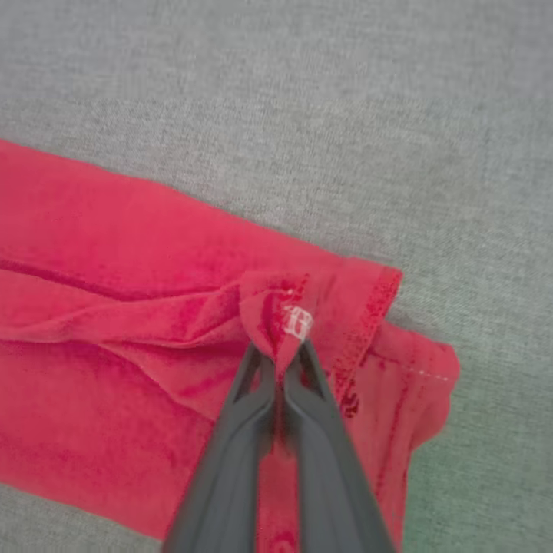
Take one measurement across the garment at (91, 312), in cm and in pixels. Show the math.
Real size ~ 12.6 cm
Endpoints: (29, 491), (138, 179)
Size in the image = sqrt((138 - 29)**2 + (491 - 179)**2) = 330 px
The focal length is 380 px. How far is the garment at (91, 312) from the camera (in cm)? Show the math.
Distance = focal length * real size / size in the image = 380 * 12.6 / 330 = 14.5 cm
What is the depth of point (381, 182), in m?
0.15
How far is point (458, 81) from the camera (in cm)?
15.7
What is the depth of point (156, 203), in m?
0.15
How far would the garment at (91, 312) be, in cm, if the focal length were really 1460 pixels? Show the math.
Distance = focal length * real size / size in the image = 1460 * 12.6 / 330 = 55.7 cm
